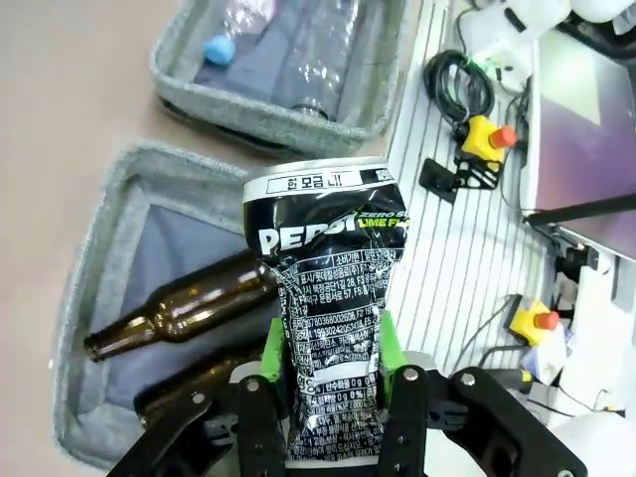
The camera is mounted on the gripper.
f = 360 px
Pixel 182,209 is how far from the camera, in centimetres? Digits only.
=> 33.6
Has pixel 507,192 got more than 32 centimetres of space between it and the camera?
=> yes
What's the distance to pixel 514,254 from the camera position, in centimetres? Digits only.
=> 67.0
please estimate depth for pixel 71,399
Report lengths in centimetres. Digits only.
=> 25.5
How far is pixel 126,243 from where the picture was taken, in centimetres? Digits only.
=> 31.5
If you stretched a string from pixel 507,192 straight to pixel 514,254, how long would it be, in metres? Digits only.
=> 0.131
